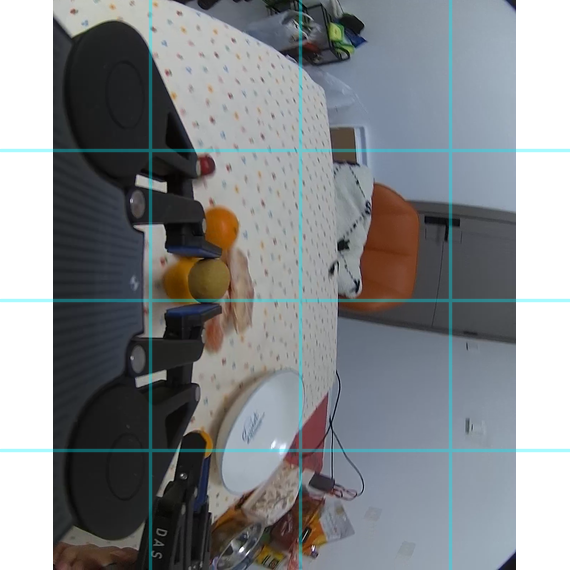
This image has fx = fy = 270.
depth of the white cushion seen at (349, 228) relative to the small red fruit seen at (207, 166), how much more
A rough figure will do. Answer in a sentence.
The depth gap between the small red fruit seen at (207, 166) and the farther white cushion seen at (349, 228) is 26 inches.
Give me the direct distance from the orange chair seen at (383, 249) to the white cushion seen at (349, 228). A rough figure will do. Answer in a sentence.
The straight-line distance between the orange chair seen at (383, 249) and the white cushion seen at (349, 228) is 8 inches.
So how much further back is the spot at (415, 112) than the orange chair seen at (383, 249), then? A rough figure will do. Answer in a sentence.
The extra depth of the spot at (415, 112) over the orange chair seen at (383, 249) is 11 inches.
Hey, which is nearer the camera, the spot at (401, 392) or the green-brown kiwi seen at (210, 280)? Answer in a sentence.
In the comparison between the spot at (401, 392) and the green-brown kiwi seen at (210, 280), the closer to the camera is the green-brown kiwi seen at (210, 280).
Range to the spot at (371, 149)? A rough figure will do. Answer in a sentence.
Along the camera's viewing axis, the spot at (371, 149) is 59 inches out.
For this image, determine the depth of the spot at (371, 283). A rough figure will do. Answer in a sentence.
The spot at (371, 283) is at a depth of 37 inches.
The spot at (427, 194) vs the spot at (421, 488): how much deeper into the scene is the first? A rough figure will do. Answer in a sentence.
The distance from the camera to the spot at (427, 194) exceeds that to the spot at (421, 488) by 30 inches.
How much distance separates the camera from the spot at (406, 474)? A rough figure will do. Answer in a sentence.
The distance from the camera to the spot at (406, 474) is 29 inches.
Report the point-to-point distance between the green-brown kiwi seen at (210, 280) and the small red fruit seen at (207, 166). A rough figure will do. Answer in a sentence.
Taking depth into account, the green-brown kiwi seen at (210, 280) and the small red fruit seen at (207, 166) are 5 inches apart.
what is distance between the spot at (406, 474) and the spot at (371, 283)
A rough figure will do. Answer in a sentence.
The 3D distance between the spot at (406, 474) and the spot at (371, 283) comes to 31 inches.
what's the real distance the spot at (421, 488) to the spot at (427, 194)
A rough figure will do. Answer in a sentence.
In the real scene, the spot at (421, 488) and the spot at (427, 194) are separated by 63 inches, point to point.
